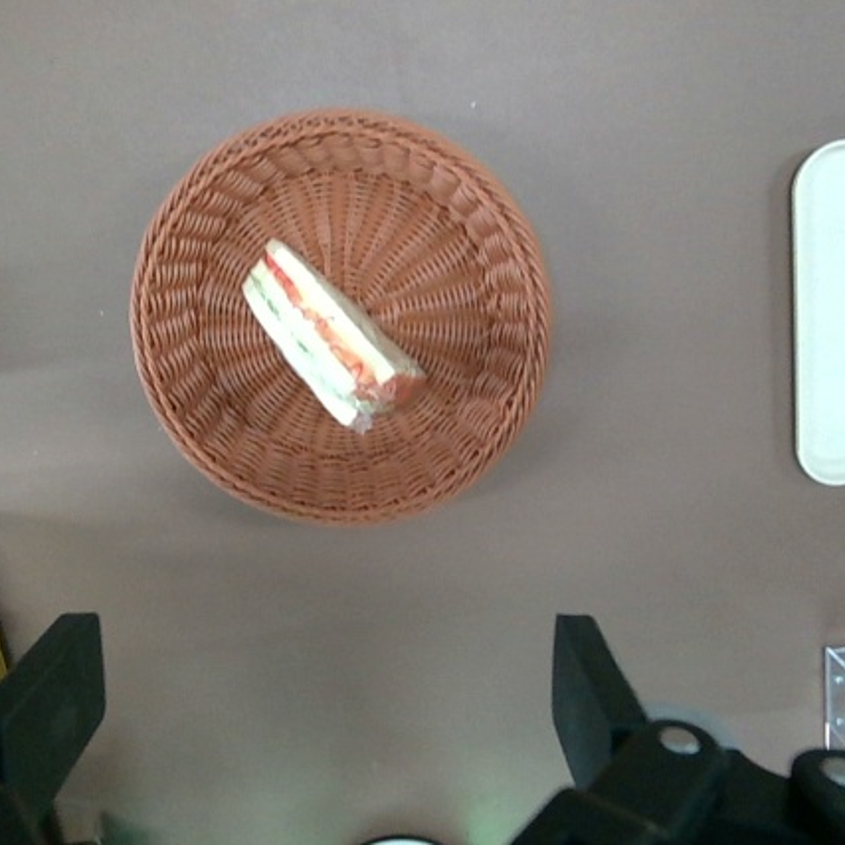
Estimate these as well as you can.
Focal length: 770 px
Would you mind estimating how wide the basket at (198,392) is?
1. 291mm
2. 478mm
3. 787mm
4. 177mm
1.
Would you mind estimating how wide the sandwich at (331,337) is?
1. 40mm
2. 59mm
2.
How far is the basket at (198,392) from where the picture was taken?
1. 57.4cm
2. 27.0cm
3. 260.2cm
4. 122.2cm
1.
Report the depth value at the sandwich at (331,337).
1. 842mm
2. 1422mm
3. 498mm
3.
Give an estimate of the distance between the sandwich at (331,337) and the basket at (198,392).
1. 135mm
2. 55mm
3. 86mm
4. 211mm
1.
